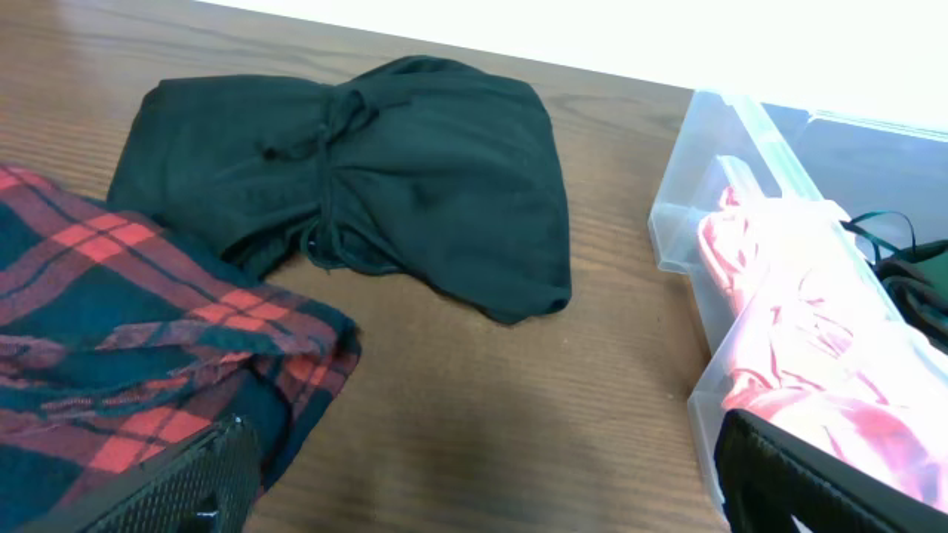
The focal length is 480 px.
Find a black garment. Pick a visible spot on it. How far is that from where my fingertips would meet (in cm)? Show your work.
Where the fingertips would meet: pixel (471, 437), depth ~ 9.5 cm
Black garment: pixel (390, 169), depth ~ 28.3 cm
Ahead = object depth - fingertip depth = 28.3 - 9.5 = 18.8 cm
Right of the fingertips ~ -5.0 cm
Down from the fingertips ~ -9.1 cm
Distance = sqrt(ahead**2 + right**2 + down**2) = sqrt(18.8**2 + (-5.0)**2 + (-9.1)**2) = 21.5 cm
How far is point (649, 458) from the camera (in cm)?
24.1
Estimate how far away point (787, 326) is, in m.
0.191
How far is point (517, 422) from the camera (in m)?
0.245
